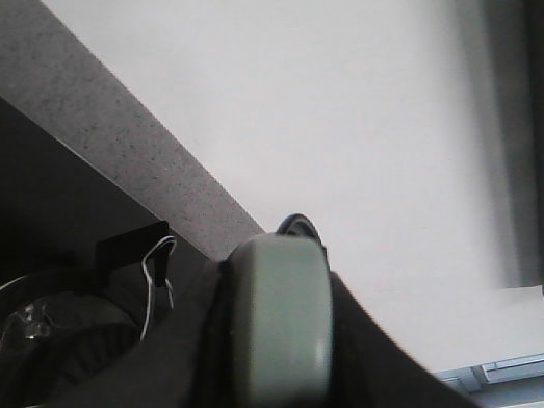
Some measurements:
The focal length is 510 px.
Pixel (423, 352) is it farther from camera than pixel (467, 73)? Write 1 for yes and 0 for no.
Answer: 1
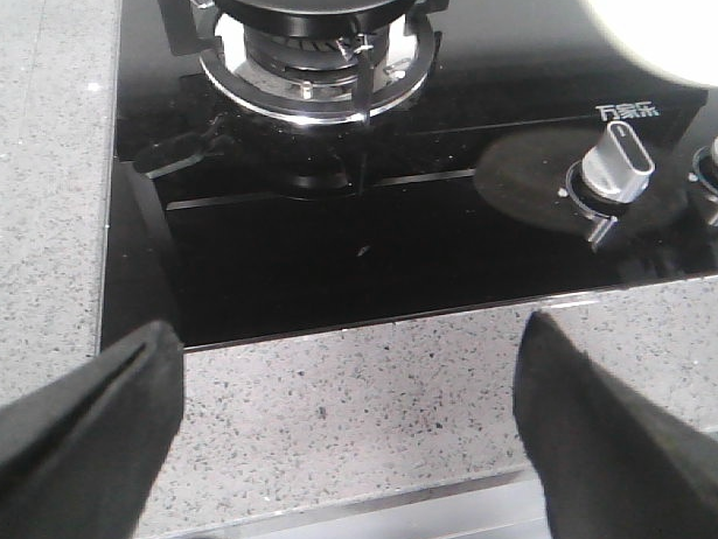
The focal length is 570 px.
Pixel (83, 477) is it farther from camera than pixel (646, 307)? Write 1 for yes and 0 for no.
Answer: 0
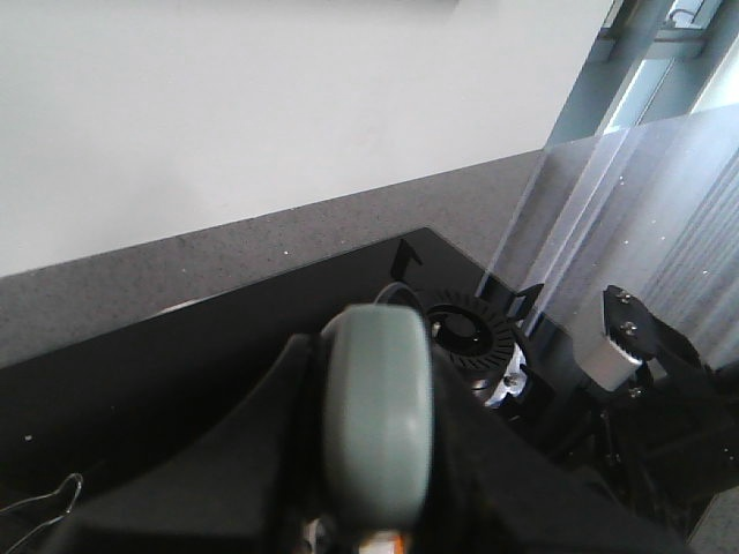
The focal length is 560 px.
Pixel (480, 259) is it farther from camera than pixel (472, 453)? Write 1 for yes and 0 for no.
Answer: 1
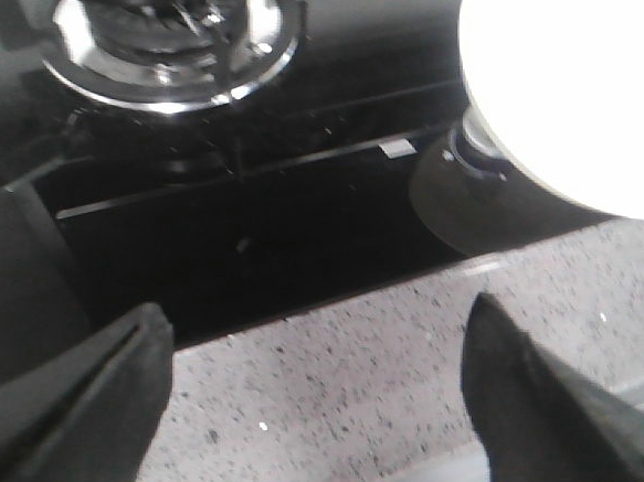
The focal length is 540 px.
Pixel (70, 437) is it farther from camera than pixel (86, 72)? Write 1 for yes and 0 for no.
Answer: 0
